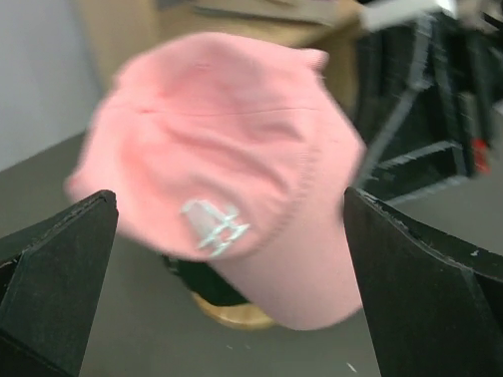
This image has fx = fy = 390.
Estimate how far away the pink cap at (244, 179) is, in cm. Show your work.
Real span ~ 13.0 cm
Edge pixels: (199, 260), (318, 50)
Span in pixels = sqrt((318 - 199)**2 + (260 - 50)**2) = 241 px
Depth = focal length * real span / span in pixels = 390 * 13.0 / 241 = 21.0 cm
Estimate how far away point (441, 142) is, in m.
0.225
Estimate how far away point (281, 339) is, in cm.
46.9
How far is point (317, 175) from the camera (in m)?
0.202
